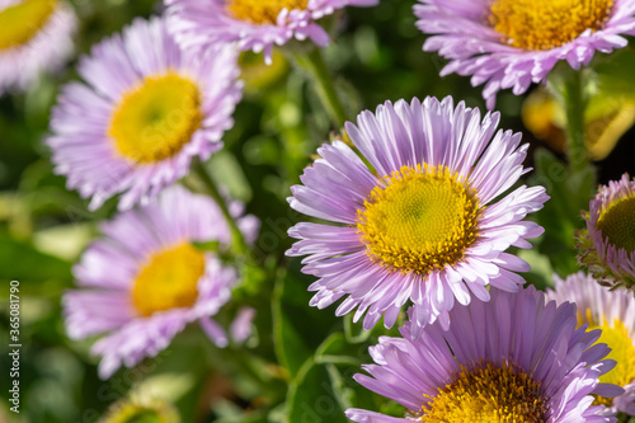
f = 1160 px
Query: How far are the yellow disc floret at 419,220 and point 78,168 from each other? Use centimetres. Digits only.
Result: 9.0
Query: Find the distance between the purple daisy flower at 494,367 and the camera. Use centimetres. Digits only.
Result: 15.7
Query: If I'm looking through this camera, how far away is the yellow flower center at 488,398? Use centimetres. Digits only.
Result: 15.3
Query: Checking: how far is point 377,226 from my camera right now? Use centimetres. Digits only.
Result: 16.2
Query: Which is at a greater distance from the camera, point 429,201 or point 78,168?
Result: point 78,168
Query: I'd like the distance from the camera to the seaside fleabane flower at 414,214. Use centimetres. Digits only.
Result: 16.2
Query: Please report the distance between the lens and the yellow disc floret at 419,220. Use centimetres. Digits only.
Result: 16.1
